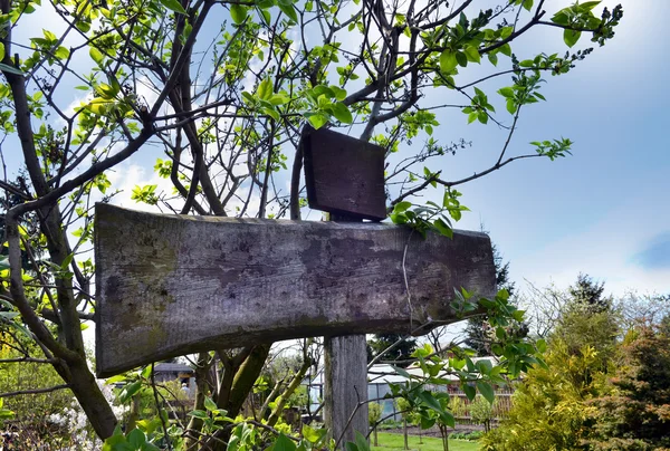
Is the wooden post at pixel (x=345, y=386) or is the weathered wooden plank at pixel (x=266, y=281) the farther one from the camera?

the wooden post

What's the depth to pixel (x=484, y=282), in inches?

73.2in

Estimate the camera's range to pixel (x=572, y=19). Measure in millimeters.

1731mm

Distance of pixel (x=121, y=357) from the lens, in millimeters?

1346mm

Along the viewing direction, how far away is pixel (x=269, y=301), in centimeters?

149.3cm

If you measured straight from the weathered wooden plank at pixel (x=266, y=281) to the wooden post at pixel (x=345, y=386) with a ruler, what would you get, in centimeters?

41.0cm

